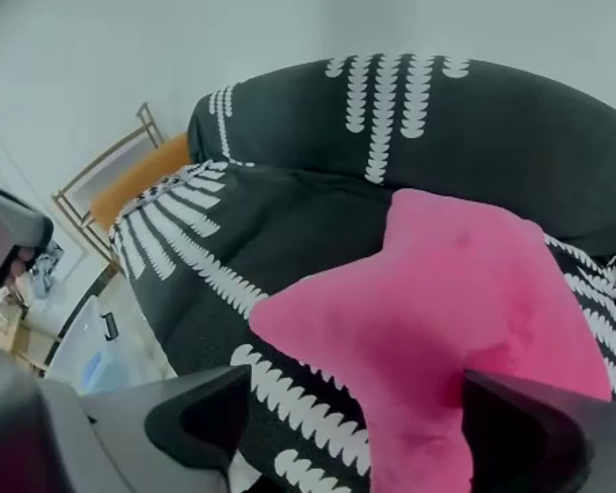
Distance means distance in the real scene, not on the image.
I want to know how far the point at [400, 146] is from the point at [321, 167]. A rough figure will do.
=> 23cm
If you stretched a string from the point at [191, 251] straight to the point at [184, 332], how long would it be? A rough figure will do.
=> 20cm
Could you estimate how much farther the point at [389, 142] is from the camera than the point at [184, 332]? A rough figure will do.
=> 9cm
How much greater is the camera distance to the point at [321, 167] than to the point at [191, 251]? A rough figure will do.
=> 10cm
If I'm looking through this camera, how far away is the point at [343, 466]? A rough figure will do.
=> 14cm
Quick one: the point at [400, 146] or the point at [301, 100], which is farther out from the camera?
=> The point at [301, 100]
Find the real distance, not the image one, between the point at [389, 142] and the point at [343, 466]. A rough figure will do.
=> 55cm
